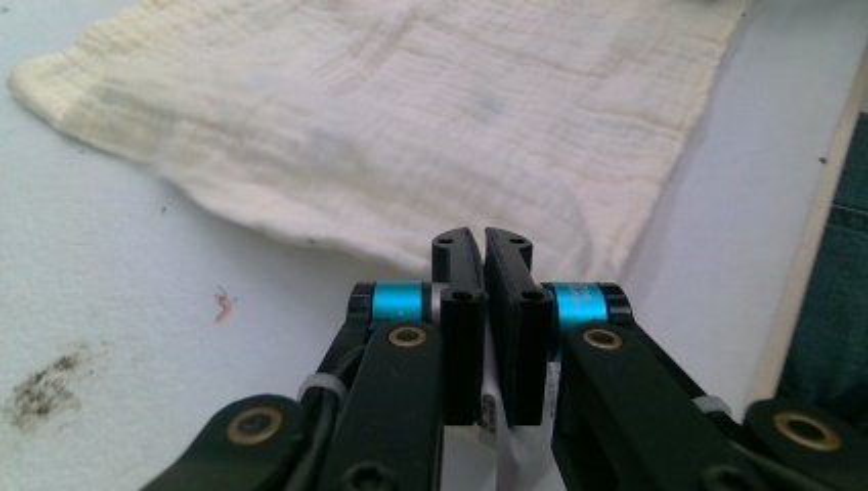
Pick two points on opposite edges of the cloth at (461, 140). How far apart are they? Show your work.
Physical size ≈ 26.2 cm
Edges: (82, 140), (684, 140)
Apparent size = 684 − 82 = 602 px
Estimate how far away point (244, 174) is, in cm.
17.5
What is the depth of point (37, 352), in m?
0.14
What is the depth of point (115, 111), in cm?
20.7
